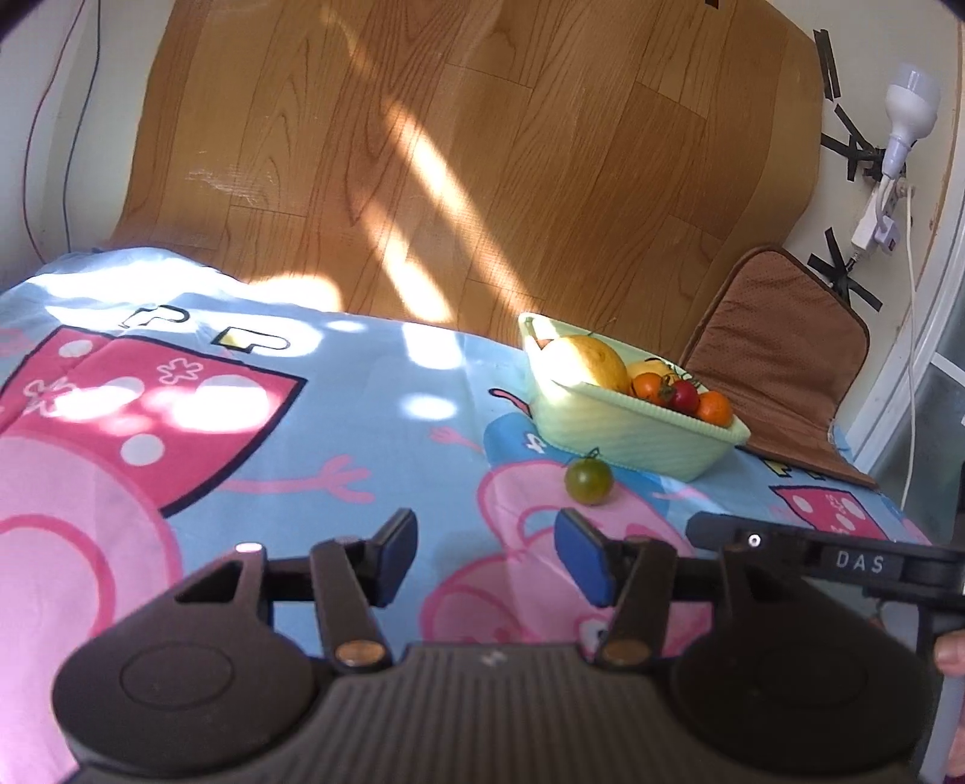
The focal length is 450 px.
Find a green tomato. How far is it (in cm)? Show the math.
Location: (588, 477)
Edges: (566, 469), (609, 491)
Span in pixels = sqrt((609 - 566)**2 + (491 - 469)**2) = 48 px
True span ~ 2.8 cm
Distance from the camera = focal length * true span / span in pixels = 450 * 2.8 / 48 = 26.2 cm
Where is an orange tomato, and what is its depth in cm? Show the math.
Location: (648, 385)
Edges: (632, 380), (670, 395)
Span in pixels = sqrt((670 - 632)**2 + (395 - 380)**2) = 41 px
True span ~ 2.8 cm
Distance from the camera = focal length * true span / span in pixels = 450 * 2.8 / 41 = 30.7 cm
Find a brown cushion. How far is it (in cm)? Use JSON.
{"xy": [778, 341], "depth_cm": 51.9}
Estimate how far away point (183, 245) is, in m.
0.373
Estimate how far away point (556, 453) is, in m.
0.288
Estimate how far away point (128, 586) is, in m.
0.108
